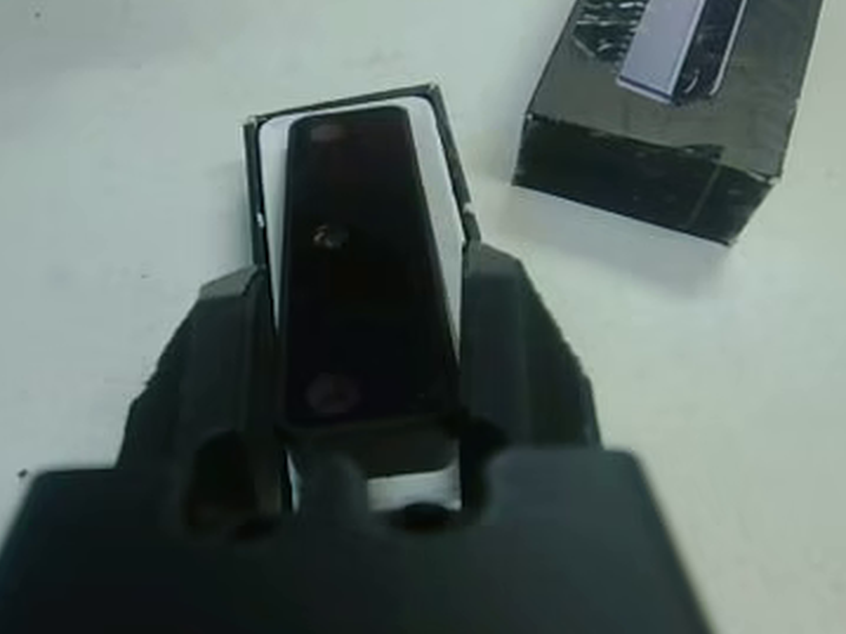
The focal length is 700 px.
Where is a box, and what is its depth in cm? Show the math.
Location: (663, 109)
Edge pixels: (576, 2), (807, 60)
Size in the image = √((807 − 576)² + (60 − 2)²) = 238 px
True size ≈ 5.3 cm
Distance = focal length × true size / size in the image = 700 × 5.3 / 238 = 15.6 cm
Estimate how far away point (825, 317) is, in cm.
15.5
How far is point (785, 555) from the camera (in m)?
0.134
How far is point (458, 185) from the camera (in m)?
0.152
